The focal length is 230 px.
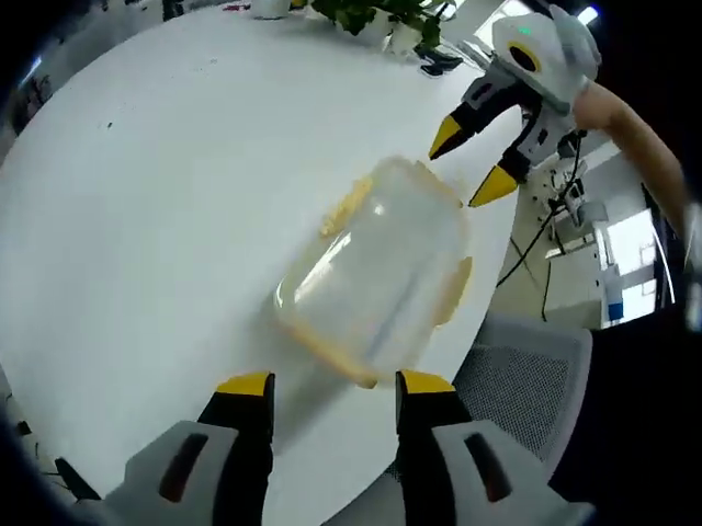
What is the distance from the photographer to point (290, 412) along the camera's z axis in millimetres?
169

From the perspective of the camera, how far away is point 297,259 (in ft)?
0.678

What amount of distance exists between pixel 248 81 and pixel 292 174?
195mm

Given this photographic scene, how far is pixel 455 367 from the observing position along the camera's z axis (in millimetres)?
242

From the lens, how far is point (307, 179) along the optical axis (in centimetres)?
23.0

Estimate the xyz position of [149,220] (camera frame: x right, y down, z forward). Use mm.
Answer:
(-187, -43, 162)

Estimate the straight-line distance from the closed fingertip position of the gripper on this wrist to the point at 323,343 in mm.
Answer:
76

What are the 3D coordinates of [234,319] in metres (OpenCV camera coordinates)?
(-0.092, 0.045, 0.175)

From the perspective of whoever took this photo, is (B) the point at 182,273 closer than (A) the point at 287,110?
Yes

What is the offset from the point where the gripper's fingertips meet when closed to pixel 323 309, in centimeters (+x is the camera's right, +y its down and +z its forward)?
(-1.7, -1.1, 7.9)

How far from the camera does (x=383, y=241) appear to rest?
0.243 m

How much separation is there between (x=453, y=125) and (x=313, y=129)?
0.164 meters

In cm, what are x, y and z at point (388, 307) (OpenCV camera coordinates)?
(4.4, 4.2, 22.7)

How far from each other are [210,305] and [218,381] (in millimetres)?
66

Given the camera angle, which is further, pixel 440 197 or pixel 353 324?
pixel 440 197

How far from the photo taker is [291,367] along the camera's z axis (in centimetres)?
18.1

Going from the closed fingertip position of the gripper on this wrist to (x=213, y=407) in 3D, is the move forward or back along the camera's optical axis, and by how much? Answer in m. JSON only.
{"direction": "back", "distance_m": 0.061}

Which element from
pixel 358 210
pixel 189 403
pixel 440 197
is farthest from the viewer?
pixel 440 197

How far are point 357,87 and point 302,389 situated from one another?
430mm

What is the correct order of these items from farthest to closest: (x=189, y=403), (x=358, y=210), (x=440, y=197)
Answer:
(x=440, y=197) → (x=358, y=210) → (x=189, y=403)

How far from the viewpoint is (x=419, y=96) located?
0.367 metres

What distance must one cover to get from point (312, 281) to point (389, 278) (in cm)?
8.1

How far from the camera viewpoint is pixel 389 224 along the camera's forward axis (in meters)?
0.252

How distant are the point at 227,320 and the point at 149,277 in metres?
0.086

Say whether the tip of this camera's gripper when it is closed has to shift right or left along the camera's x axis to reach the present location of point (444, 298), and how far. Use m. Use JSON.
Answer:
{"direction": "right", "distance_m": 0.121}

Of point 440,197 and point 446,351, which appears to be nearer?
point 446,351

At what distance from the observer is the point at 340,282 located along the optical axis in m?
0.215
